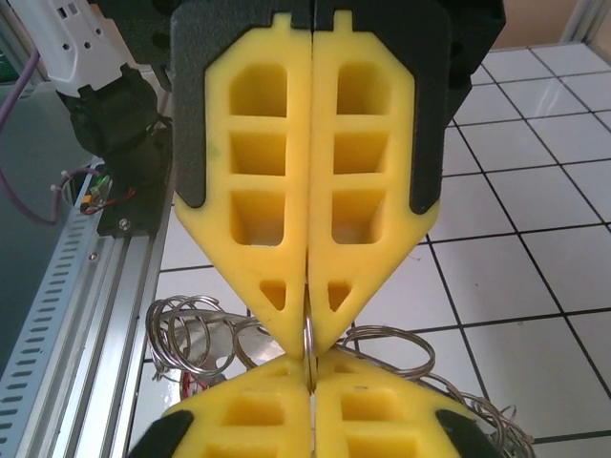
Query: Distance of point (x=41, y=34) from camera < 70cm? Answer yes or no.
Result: yes
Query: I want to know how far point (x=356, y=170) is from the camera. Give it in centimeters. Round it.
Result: 8cm
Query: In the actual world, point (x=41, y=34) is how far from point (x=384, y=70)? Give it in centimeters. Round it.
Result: 39cm
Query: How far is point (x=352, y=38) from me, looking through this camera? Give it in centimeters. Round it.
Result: 7cm
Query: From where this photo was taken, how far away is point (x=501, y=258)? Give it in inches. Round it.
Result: 16in
